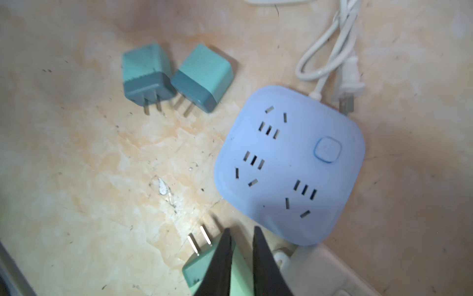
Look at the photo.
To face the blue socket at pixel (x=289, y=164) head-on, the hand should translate 3.9 cm to the right and 1.9 cm up.
